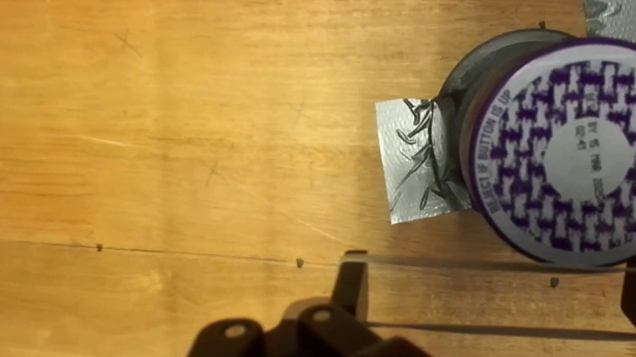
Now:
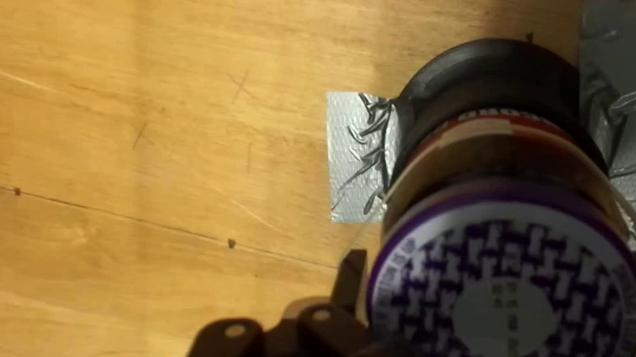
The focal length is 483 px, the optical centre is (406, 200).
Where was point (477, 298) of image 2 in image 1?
[563, 142]
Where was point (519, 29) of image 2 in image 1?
[531, 20]
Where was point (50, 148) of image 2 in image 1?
[130, 200]
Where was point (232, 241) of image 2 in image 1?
[300, 260]
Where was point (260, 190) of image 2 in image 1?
[323, 205]
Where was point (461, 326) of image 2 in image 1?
[552, 172]
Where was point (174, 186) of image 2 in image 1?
[244, 215]
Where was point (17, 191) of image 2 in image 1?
[99, 247]
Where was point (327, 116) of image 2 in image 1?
[377, 124]
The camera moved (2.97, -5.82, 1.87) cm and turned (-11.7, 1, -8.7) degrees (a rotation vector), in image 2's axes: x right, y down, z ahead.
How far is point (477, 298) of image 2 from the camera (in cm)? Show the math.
In image 1: (563, 142)
Lens distortion: small
Corrected for the turn = (563, 142) rotated by (11.7, -1, 8.7) degrees = (575, 64)
Parallax in y = 64 - 298 = -234 px
Pixels from centre = 64 - 200 = -136 px
Depth = (focal length * move down - pixels from centre * move ahead) / parallax = (483 * (-5.82) - (-136) * 1.87) / (-234) = (-2811.06 - (-254.32)) / (-234) = -2556.74 / (-234) = 10.9 cm
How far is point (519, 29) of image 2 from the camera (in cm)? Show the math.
In image 1: (531, 20)
Lens distortion: small
Corrected for the turn = (531, 20) rotated by (11.7, -1, 8.7) degrees = (570, -78)
Parallax in y = -78 - 29 = -107 px
Pixels from centre = -78 - 200 = -278 px
Depth = (focal length * move down - pixels from centre * move ahead) / parallax = (483 * (-5.82) - (-278) * 1.87) / (-107) = (-2811.06 - (-519.86)) / (-107) = -2291.2 / (-107) = 21.4 cm
